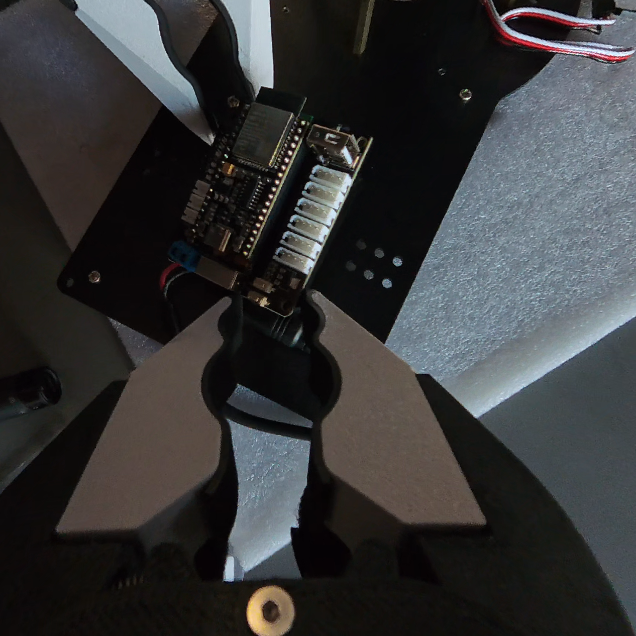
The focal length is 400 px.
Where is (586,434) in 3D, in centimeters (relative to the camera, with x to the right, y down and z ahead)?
(10.4, 4.7, 17.0)

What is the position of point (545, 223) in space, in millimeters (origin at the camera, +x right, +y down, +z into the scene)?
(93, -39, 183)

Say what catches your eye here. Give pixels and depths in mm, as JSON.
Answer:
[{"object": "black plug", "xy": [286, 331], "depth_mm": 150}, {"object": "board", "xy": [265, 204], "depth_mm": 138}]

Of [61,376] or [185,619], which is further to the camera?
[61,376]

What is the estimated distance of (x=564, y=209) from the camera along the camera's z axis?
184 millimetres

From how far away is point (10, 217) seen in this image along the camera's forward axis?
0.568 feet

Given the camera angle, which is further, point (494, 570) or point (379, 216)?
point (379, 216)

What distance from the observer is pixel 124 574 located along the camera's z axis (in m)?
0.06

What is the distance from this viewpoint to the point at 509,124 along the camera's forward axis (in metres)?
0.19

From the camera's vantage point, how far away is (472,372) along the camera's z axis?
0.17m

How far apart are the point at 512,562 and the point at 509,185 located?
0.534 ft

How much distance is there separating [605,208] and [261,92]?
14.9 cm

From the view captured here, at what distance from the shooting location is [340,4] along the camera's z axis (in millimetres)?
191

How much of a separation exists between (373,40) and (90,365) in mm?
190

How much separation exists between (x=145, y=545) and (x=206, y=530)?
1.3cm

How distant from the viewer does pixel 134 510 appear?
0.204 ft

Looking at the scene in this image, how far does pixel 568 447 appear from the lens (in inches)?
6.64
